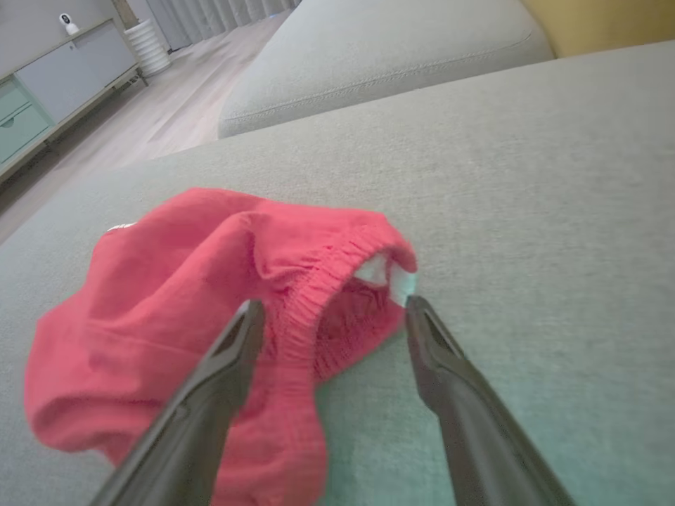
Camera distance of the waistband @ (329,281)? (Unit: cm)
13.4 cm.
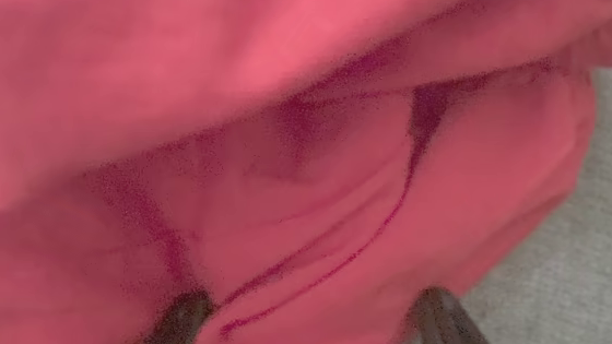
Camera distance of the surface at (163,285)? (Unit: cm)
9.6 cm.
